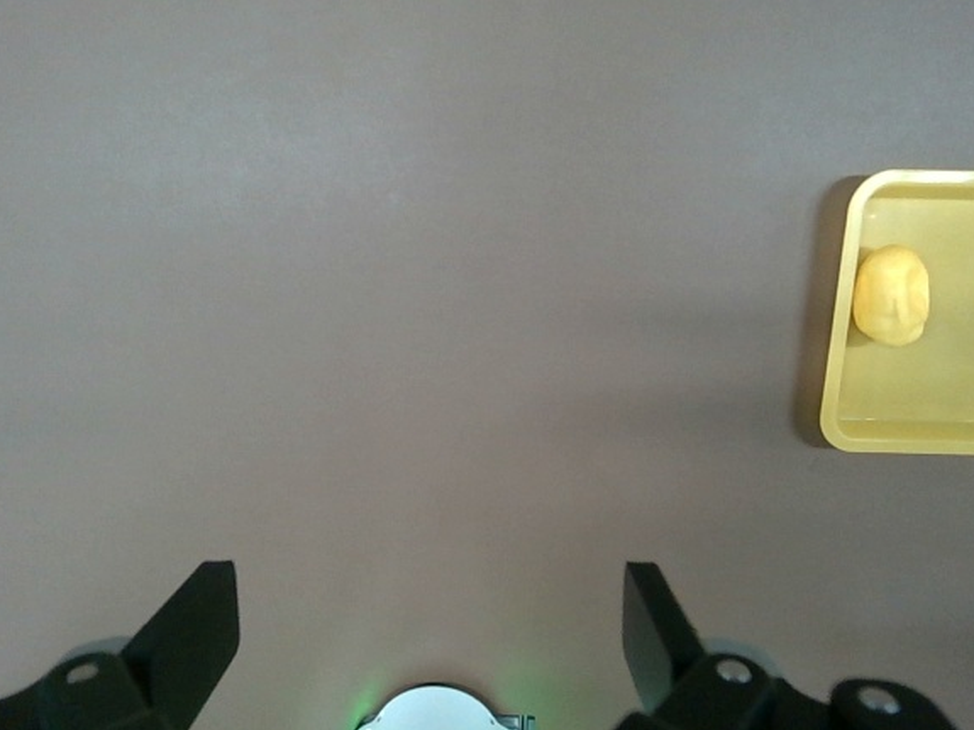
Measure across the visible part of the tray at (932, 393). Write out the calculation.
Real size ≈ 26.0 cm
Edge pixels: (914, 451), (919, 172)
Size in pixels = sqrt((919 - 914)^2 + (451 - 172)^2) = 279 px
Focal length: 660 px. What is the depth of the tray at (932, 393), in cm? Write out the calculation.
Depth = focal length * real size / size in pixels = 660 * 26.0 / 279 = 61.5 cm
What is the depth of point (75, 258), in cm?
64.9
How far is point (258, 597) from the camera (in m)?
0.71
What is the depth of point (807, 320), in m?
0.63
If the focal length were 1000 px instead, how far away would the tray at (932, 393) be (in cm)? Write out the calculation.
Depth = focal length * real size / size in pixels = 1000 * 26.0 / 279 = 93.2 cm
